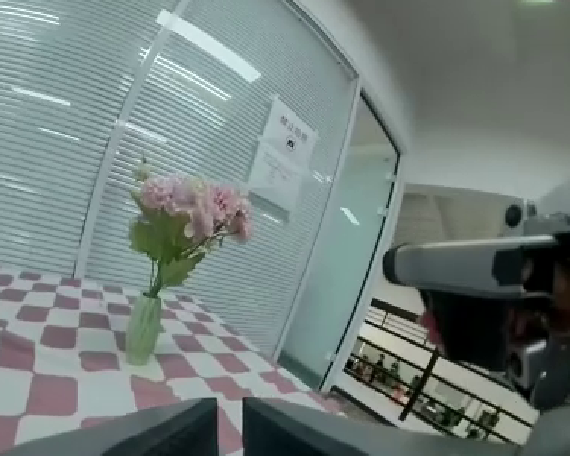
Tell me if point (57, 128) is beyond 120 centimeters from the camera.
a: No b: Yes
a
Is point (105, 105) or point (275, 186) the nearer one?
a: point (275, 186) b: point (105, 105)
b
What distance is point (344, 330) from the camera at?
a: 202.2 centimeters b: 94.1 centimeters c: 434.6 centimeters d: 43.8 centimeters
a
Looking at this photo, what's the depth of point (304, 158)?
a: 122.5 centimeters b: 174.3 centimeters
a
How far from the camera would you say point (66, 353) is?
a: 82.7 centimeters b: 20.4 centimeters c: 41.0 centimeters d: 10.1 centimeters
b
